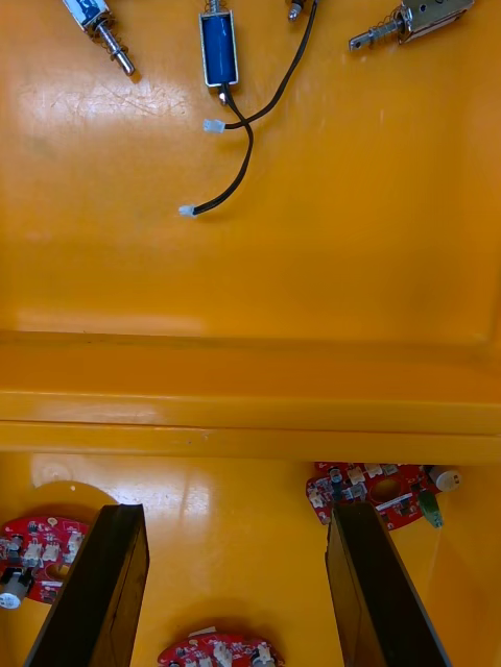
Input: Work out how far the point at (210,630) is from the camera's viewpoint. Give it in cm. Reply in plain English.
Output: The point at (210,630) is at a depth of 28.8 centimetres.
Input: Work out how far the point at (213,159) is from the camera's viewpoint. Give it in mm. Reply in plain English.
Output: The estimated depth of the point at (213,159) from the camera is 208 millimetres.
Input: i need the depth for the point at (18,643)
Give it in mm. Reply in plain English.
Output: From the lens, the point at (18,643) is about 297 millimetres away.
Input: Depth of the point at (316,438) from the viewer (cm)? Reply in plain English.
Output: From the viewpoint of this photo, the point at (316,438) is 18.0 centimetres away.
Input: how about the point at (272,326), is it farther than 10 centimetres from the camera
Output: Yes.
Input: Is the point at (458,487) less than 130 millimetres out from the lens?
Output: No.
